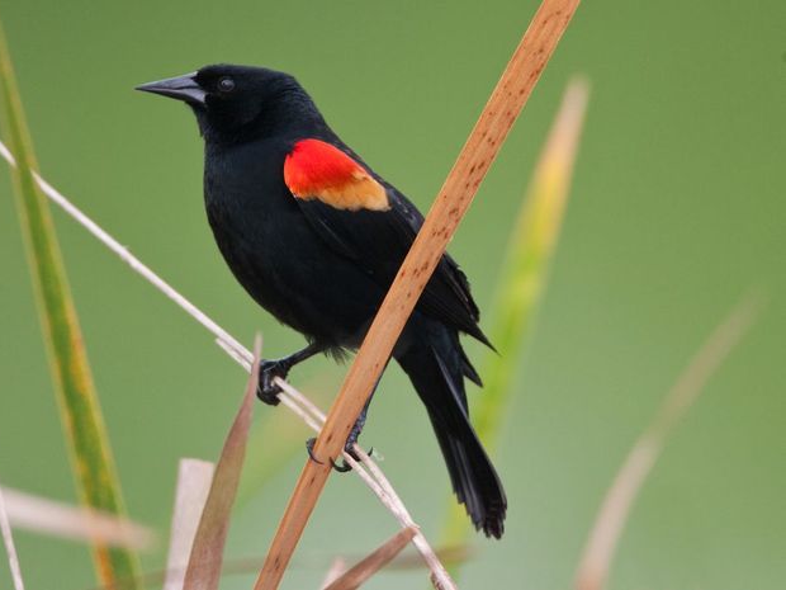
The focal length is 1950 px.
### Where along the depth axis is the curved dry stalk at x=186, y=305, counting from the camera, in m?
roughly 0.663 meters

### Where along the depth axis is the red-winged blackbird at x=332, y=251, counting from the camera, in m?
roughly 0.813 meters

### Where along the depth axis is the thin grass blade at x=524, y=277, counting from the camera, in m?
roughly 0.670 meters

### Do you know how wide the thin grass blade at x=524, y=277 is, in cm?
roughly 1.5 centimeters

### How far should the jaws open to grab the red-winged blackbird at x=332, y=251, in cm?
roughly 7.4 centimeters

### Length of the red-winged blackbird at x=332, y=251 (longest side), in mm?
roughly 226 millimeters

